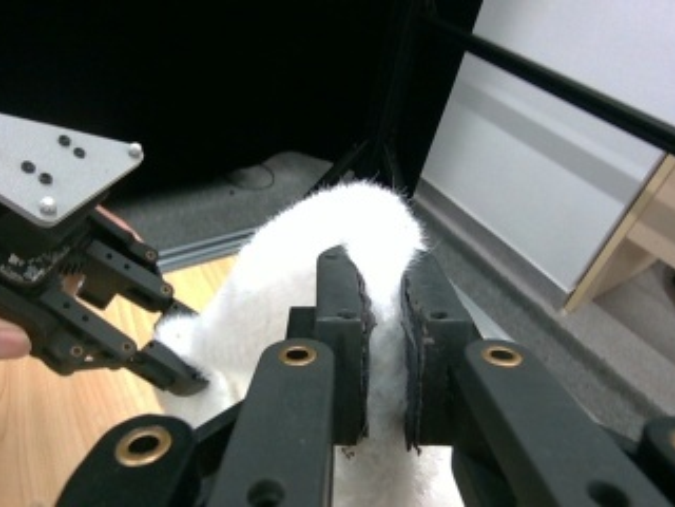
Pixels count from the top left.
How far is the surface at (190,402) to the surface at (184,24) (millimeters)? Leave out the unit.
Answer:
1271
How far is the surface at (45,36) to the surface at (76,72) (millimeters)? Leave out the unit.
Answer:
106
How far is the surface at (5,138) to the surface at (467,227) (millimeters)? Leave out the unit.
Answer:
1664
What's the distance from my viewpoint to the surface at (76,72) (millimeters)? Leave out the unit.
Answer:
1169
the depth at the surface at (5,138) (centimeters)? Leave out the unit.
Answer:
16.5
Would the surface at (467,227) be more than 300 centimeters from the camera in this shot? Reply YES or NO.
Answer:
NO
